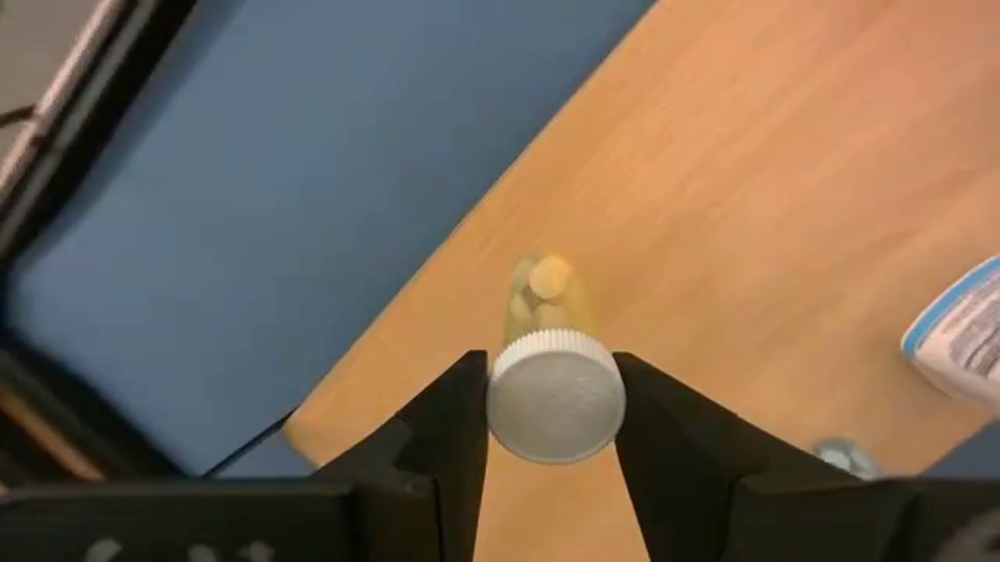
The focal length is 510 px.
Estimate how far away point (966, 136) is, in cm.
17.3
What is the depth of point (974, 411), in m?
0.187
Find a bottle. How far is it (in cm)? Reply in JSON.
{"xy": [557, 389], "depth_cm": 9.4}
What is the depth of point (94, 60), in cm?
24.2
